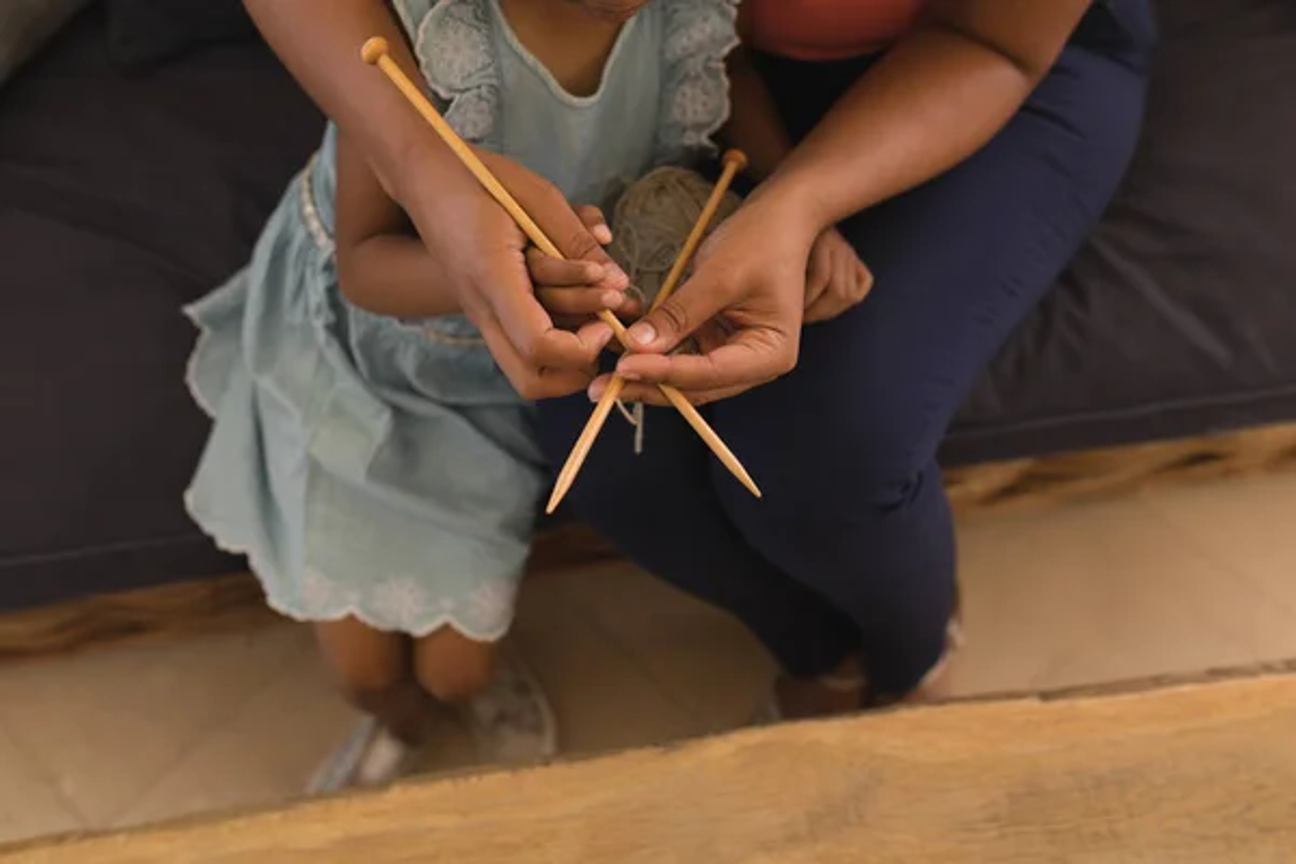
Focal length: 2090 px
Given the wooden knitting needle at (538, 236) and the child's white sneaker at (513, 716), return the one farther from the camera.
(1) the wooden knitting needle
(2) the child's white sneaker
Answer: 2
What's the camera's distance to the ball of yarn at (659, 223)?
(1) 4 ft
(2) 3 ft
Answer: 1
Is it more than 2 ft from the camera to the spot at pixel (178, 333)?
(1) No
(2) Yes
Answer: 2
Camera-to-spot at pixel (793, 240) range?
(1) 3 ft
(2) 4 ft
Answer: 2
